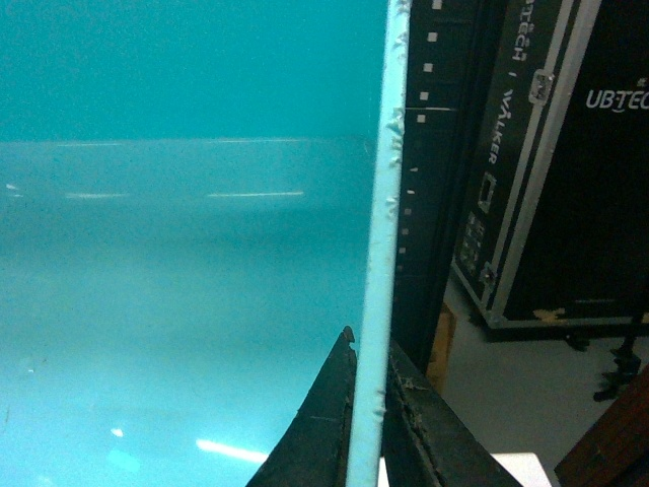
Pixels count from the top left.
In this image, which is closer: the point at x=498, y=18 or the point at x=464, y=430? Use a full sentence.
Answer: Of the point at x=498, y=18 and the point at x=464, y=430, the lower depth value goes to the point at x=464, y=430.
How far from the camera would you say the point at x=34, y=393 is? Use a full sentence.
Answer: In camera coordinates, the point at x=34, y=393 has a depth of 0.160m.
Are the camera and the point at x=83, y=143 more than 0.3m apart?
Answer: no
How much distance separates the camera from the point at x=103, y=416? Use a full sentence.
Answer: The estimated depth of the point at x=103, y=416 from the camera is 0.154m.
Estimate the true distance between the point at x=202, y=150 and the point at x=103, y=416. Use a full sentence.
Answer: The point at x=202, y=150 and the point at x=103, y=416 sit about 0.117m from each other.
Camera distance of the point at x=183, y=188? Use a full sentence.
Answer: From where the picture was taken, the point at x=183, y=188 is about 0.184m away.
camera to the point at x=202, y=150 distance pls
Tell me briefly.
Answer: The point at x=202, y=150 lies at roughly 0.187m from the camera.
